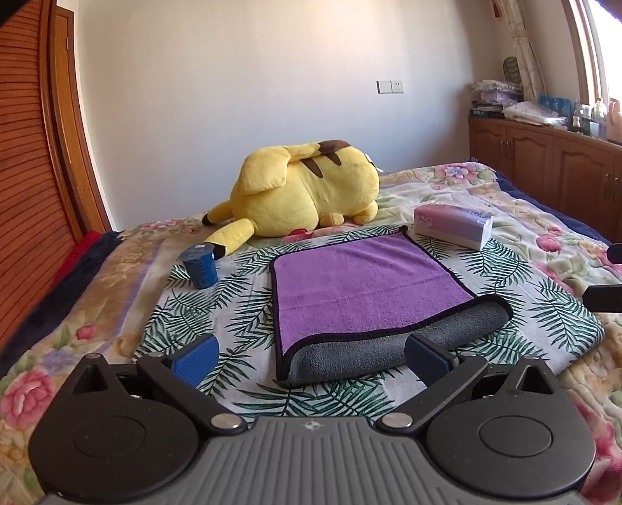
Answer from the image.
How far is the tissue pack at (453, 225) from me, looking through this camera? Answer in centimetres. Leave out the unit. 51.0
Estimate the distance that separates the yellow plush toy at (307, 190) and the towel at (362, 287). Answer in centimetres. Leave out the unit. 34.4
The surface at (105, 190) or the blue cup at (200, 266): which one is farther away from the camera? surface at (105, 190)
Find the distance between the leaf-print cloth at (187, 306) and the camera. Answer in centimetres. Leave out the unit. 45.5
